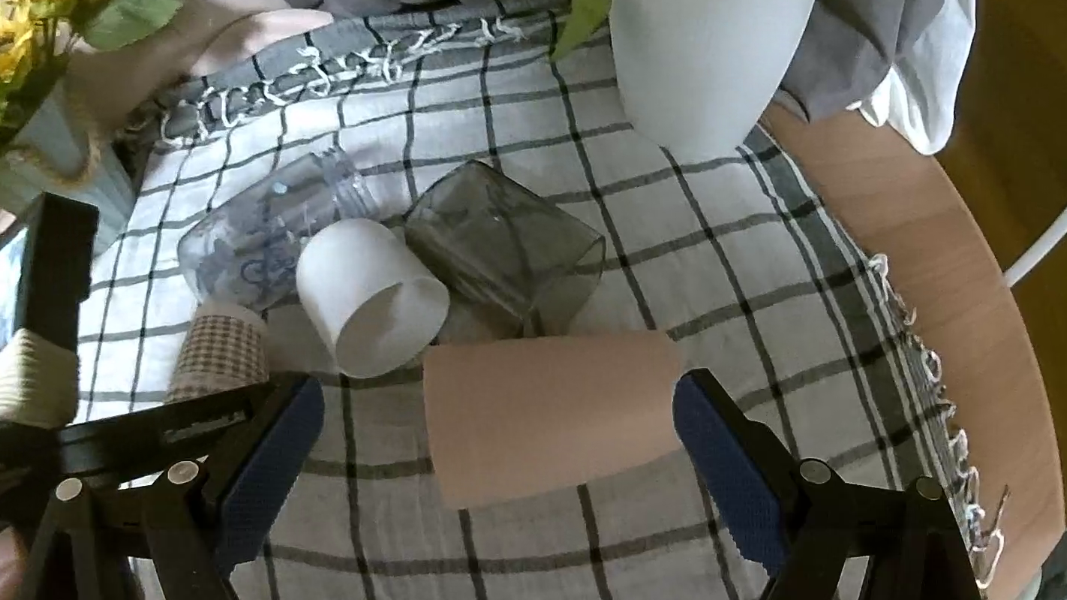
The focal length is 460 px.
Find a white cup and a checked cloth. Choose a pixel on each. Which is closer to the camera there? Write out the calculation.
White cup: at (376, 305), depth: about 21.0 cm
Checked cloth: at (613, 592), depth: about 16.9 cm
Depths: 16.9 < 21.0
Closer to the camera: checked cloth
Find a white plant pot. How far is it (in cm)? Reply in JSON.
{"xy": [705, 37], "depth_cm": 21.6}
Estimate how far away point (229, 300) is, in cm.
23.3
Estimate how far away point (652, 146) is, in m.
0.315
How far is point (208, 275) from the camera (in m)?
0.225
